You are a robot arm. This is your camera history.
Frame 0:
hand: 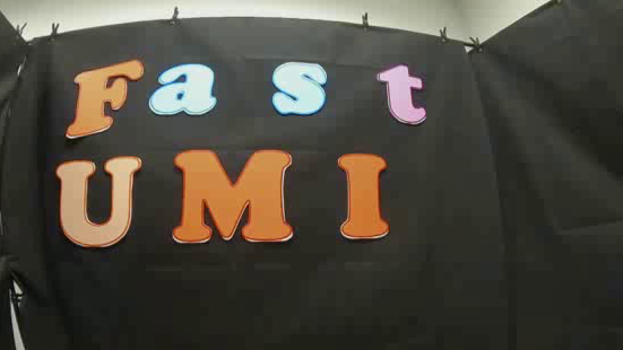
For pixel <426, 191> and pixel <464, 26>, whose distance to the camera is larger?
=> pixel <464, 26>
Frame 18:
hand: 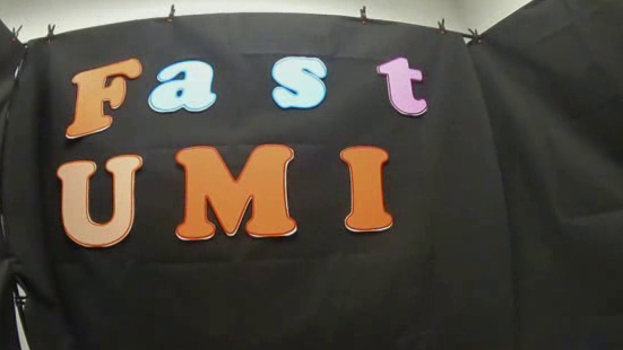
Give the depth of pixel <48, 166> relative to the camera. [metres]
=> ~1.15 meters
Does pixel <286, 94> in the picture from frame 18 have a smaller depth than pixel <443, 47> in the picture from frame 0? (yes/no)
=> yes
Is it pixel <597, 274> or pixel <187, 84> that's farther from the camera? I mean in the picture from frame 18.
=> pixel <187, 84>
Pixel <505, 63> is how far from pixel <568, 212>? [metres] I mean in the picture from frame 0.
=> ~0.80 meters
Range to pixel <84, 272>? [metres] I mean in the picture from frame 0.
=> ~1.08 meters
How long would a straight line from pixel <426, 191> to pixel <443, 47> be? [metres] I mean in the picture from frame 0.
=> ~0.83 meters
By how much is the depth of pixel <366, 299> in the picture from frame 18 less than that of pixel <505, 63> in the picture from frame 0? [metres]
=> 0.28 meters
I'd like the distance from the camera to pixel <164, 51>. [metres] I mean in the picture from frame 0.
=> ~1.35 meters
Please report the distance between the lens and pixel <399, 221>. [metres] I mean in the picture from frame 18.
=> ~1.21 meters
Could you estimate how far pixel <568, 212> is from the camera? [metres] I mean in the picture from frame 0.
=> ~0.99 meters
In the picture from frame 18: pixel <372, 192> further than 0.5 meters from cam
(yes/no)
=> yes
